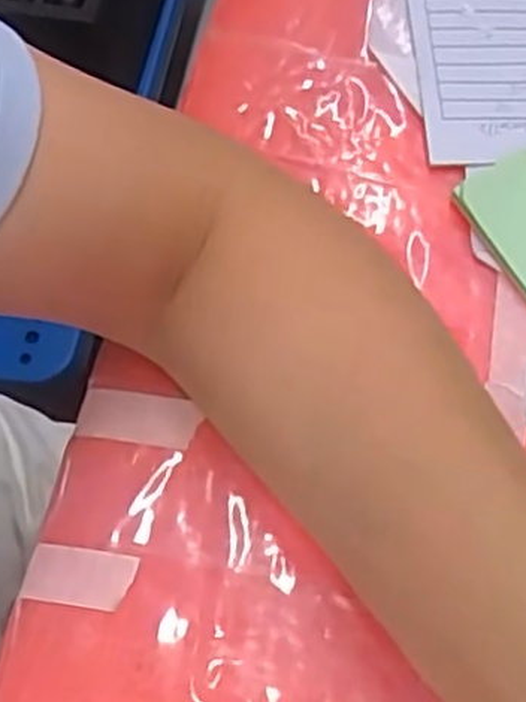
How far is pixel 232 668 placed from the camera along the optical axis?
0.297 m

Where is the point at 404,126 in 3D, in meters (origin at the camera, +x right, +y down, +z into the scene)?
(0.063, -0.098, 0.385)

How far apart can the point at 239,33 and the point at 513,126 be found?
0.434ft

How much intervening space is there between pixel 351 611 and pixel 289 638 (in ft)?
0.077

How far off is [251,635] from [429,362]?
0.120m

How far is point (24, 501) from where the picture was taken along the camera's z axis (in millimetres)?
475

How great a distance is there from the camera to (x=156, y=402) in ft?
1.106

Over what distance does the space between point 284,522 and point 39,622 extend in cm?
8.9

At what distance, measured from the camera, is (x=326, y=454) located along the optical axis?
0.806ft

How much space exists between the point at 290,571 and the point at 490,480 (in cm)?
11.0

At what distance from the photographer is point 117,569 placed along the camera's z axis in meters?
0.311

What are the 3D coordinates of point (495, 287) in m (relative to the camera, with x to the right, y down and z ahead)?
(0.095, -0.026, 0.351)

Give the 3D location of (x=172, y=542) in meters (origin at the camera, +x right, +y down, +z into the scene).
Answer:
(-0.031, 0.069, 0.316)

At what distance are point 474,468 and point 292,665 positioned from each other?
0.375ft

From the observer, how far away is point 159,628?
0.303 metres

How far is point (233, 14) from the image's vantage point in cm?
41.9

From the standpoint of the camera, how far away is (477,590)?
21.5 centimetres

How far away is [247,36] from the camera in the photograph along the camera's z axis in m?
0.413
